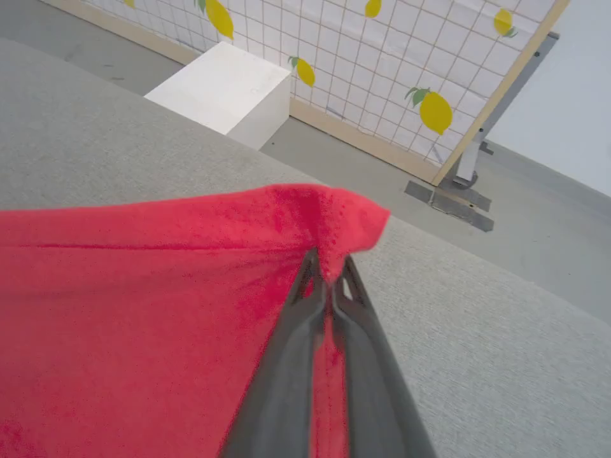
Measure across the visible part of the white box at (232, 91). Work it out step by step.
Physical size ≈ 29.3 cm
Endpoints: (183, 67), (287, 119)
Size in pixels = √((287 − 183)² + (119 − 67)²) = 116 px
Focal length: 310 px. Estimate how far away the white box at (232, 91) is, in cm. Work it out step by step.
Depth = focal length × physical size ÷ size in pixels = 310 × 29.3 ÷ 116 = 78.3 cm
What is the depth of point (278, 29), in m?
0.74
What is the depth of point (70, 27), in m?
1.05
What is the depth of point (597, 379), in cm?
29.9
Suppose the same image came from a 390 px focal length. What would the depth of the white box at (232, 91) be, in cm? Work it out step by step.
Depth = focal length × physical size ÷ size in pixels = 390 × 29.3 ÷ 116 = 98.5 cm
